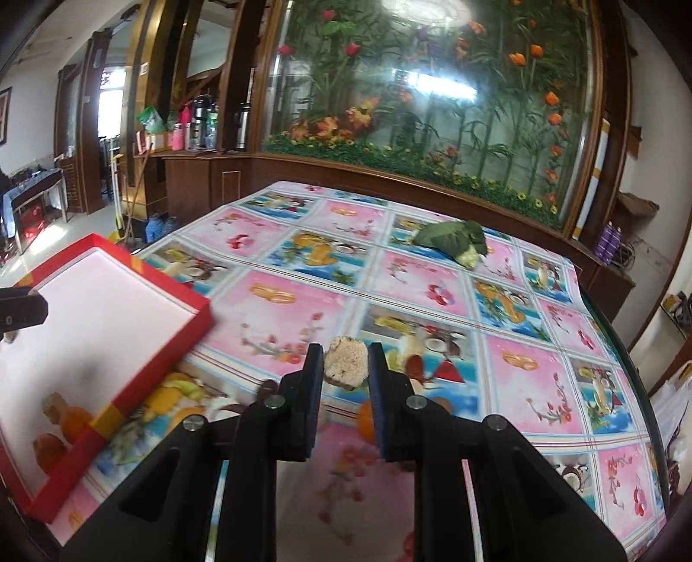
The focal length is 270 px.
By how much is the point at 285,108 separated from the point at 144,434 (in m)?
1.515

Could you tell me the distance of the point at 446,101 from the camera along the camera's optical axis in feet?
3.226

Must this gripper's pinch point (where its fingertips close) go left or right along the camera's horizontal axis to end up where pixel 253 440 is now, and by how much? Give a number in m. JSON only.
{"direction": "left", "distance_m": 0.025}

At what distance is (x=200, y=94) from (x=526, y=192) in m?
2.195

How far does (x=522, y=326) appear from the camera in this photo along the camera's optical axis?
0.297 m

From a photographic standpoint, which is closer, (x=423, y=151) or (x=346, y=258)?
(x=346, y=258)

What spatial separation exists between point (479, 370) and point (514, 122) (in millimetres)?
1343

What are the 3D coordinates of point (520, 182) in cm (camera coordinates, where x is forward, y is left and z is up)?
(107.5, -91.9, 53.2)

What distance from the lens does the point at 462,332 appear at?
271 mm

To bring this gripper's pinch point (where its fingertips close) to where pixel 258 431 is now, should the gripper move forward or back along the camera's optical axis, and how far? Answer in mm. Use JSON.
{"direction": "back", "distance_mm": 67}

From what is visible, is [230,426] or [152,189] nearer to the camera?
[230,426]

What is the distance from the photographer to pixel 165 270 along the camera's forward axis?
0.275m

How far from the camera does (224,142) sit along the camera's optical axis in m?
1.292

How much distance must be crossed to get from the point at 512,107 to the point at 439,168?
541mm

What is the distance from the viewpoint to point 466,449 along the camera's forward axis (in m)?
0.062

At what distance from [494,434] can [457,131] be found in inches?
53.88

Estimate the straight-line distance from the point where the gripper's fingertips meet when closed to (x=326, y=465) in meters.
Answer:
0.080

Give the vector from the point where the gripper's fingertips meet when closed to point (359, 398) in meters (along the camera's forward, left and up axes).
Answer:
(0.060, -0.012, -0.050)

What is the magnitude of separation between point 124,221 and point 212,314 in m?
2.317

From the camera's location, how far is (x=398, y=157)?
3.940 feet

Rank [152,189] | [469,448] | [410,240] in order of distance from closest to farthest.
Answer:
1. [469,448]
2. [410,240]
3. [152,189]

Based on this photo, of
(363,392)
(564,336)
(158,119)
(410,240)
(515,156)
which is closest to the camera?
(363,392)

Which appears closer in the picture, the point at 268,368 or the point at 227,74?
the point at 268,368

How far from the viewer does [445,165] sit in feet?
3.761

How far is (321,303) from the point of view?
0.279 metres

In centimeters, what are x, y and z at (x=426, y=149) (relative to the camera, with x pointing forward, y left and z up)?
(114.2, -40.9, 66.7)

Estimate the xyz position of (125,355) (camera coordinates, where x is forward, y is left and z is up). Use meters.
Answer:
(0.163, 0.184, -0.059)
